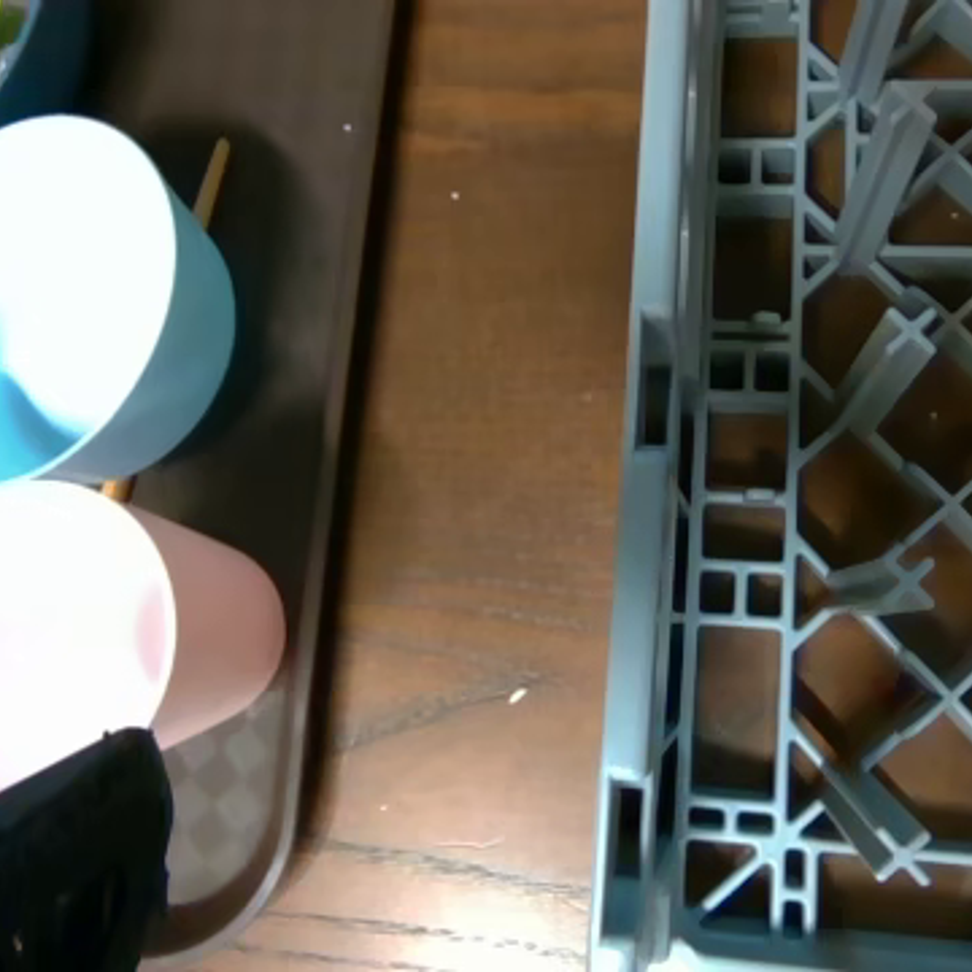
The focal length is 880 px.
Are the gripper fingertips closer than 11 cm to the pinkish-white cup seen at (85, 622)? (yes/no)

no

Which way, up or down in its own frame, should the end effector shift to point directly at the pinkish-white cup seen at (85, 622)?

down

